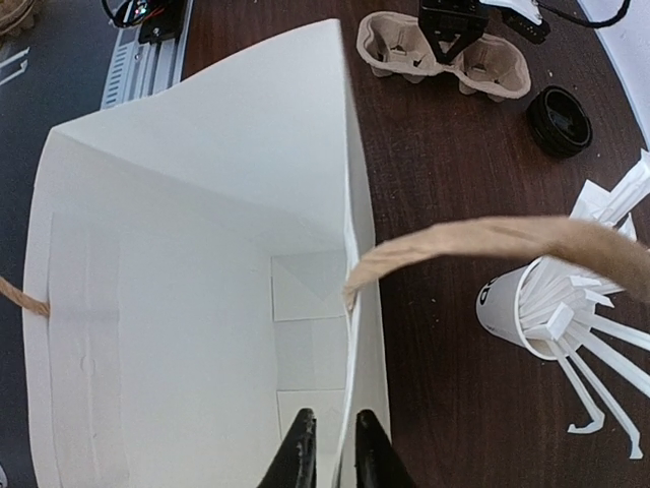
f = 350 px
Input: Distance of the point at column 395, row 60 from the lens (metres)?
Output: 0.381 metres.
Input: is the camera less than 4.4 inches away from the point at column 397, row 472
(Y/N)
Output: Y.
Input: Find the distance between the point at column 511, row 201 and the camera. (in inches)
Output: 14.4 inches.
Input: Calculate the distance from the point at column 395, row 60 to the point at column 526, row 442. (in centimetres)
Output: 49.2 centimetres.
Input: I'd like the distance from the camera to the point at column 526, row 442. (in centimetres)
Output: 31.7 centimetres.
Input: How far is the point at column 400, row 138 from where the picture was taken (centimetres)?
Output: 37.7 centimetres.
